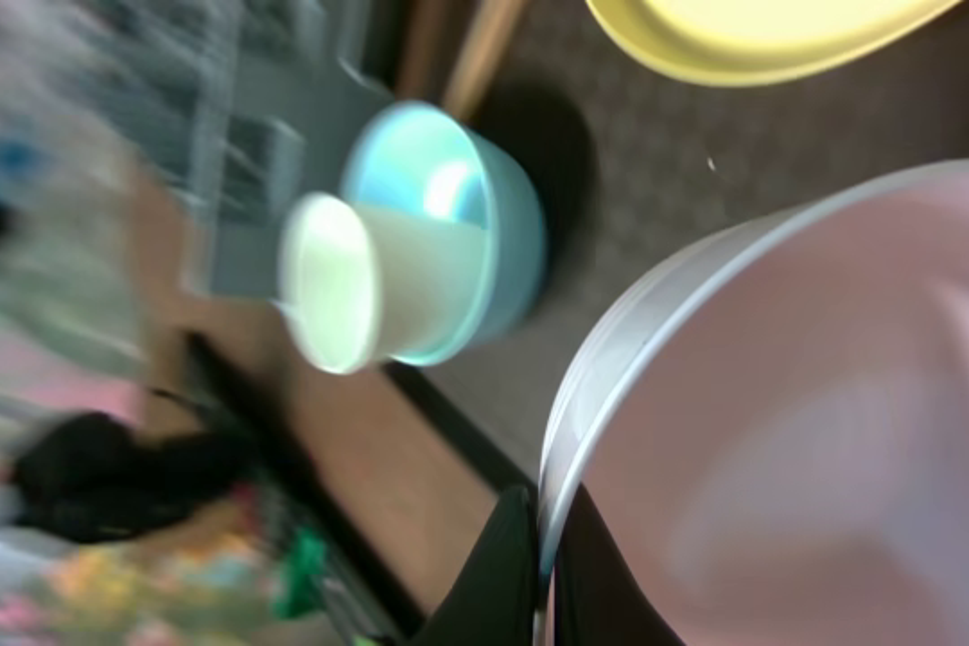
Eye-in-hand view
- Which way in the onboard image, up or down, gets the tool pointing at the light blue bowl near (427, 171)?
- Up.
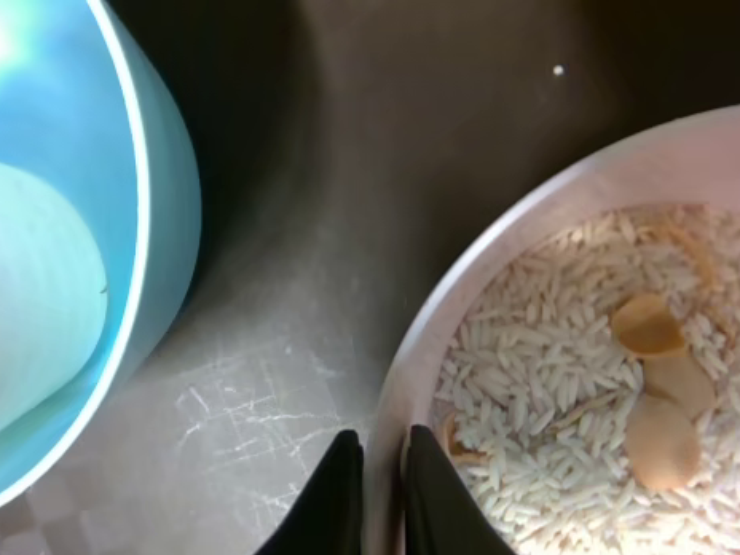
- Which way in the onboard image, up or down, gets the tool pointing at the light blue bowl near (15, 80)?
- Up.
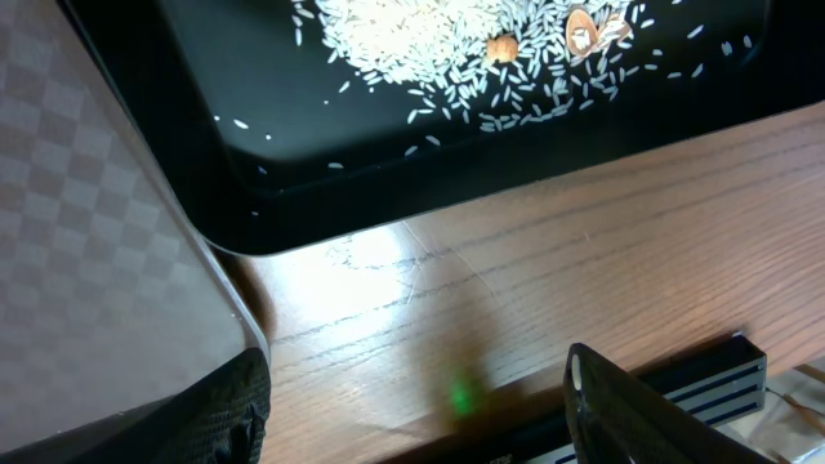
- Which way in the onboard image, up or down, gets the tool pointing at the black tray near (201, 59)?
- Up.
